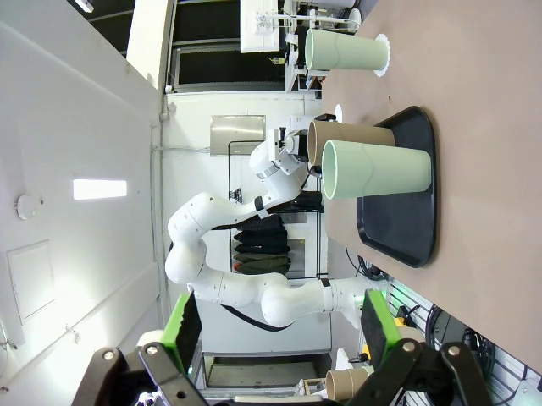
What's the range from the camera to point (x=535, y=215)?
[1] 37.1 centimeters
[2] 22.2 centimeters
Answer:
[2] 22.2 centimeters
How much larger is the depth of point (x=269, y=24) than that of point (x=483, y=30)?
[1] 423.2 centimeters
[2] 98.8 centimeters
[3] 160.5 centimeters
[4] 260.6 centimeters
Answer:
[4] 260.6 centimeters
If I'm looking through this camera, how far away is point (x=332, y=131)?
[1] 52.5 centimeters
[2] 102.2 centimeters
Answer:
[1] 52.5 centimeters
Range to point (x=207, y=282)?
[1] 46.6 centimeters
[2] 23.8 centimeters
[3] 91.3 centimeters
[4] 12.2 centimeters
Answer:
[3] 91.3 centimeters
